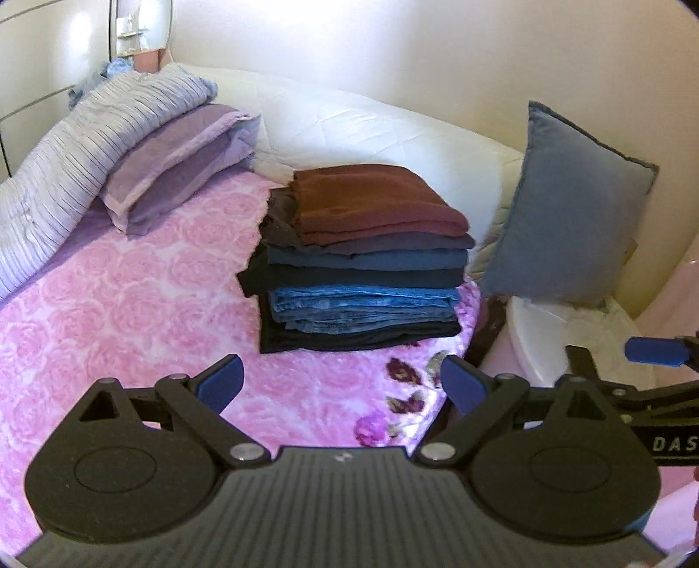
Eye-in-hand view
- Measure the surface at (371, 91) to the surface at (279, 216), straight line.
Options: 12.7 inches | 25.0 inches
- 25.0 inches
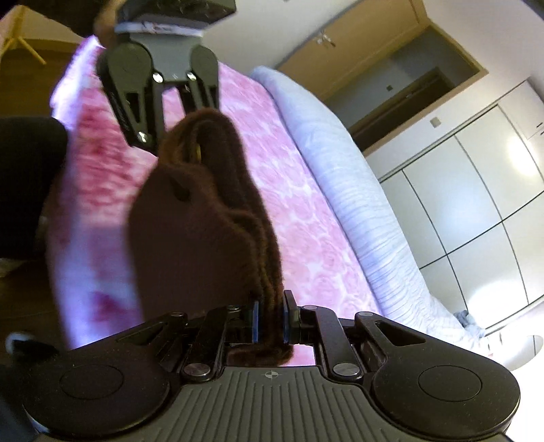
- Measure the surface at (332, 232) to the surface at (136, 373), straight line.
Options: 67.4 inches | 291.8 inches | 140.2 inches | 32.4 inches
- 32.4 inches
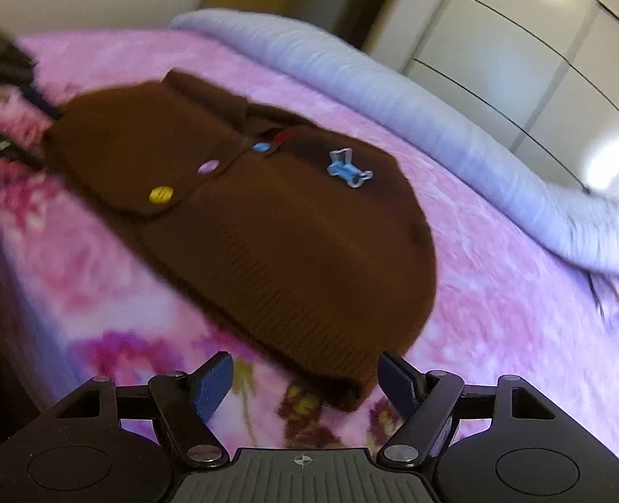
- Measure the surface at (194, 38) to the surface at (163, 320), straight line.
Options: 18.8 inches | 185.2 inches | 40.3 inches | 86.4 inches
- 40.3 inches
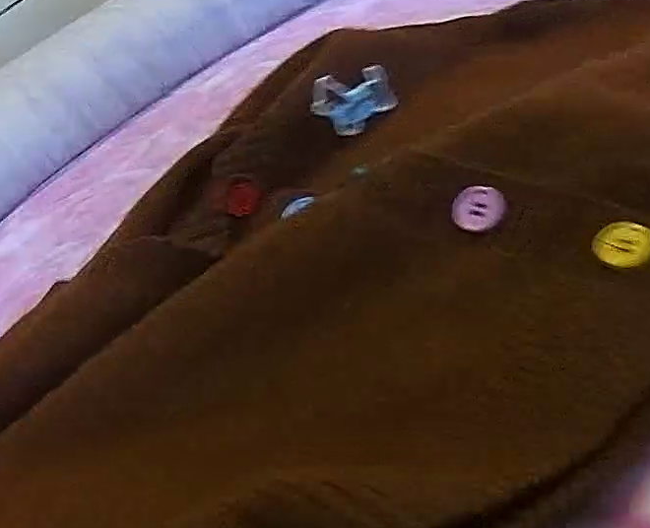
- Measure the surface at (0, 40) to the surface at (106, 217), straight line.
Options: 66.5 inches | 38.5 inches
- 66.5 inches
